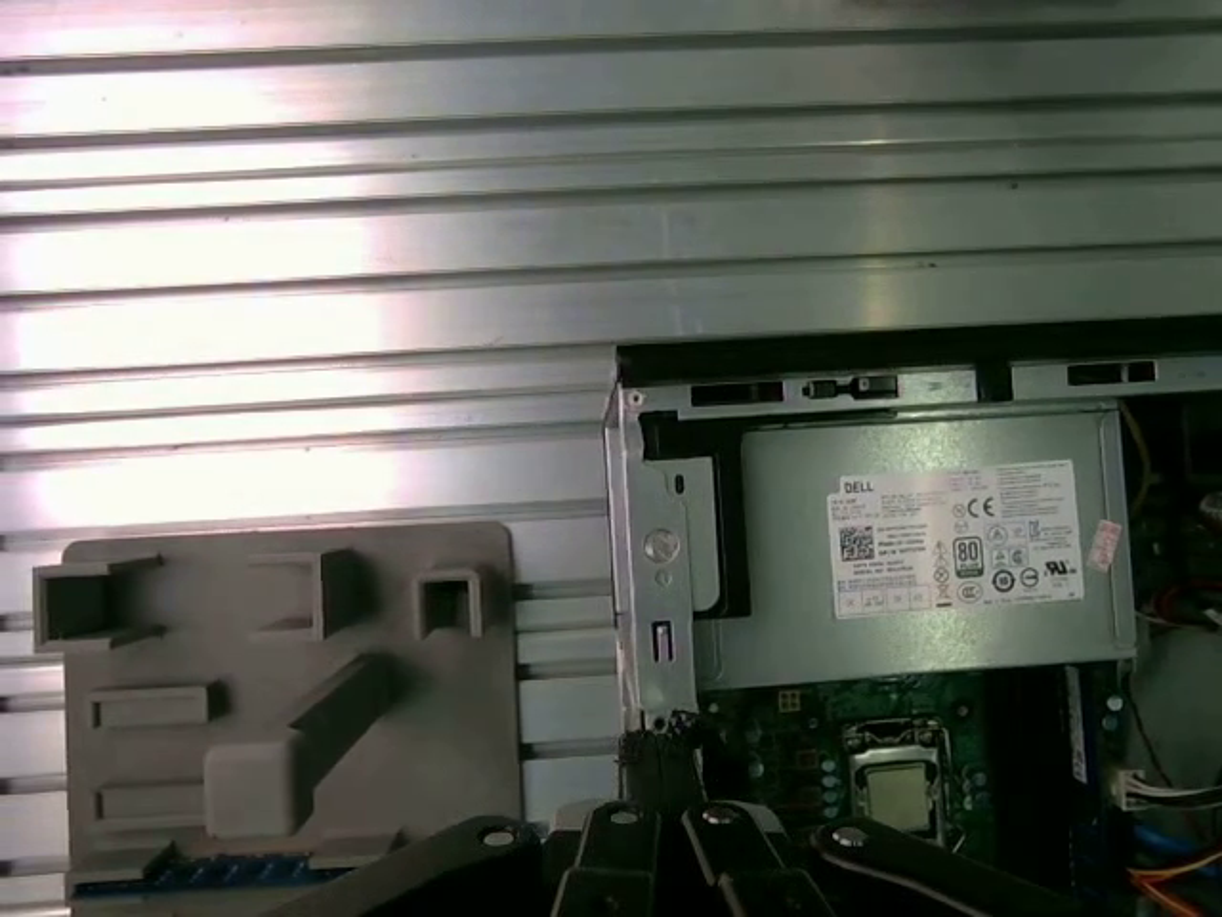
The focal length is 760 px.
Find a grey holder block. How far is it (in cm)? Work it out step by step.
Pixel: (79, 619)
Opposite edges: (94, 562), (100, 649)
Apparent span = sqrt((100 - 94)^2 + (649 - 562)^2) = 87 px
Physical span ≈ 3.8 cm
Depth = focal length * physical span / apparent span = 760 * 3.8 / 87 = 33.2 cm
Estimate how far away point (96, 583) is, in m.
0.355
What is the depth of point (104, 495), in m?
0.375
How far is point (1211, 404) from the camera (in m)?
0.226
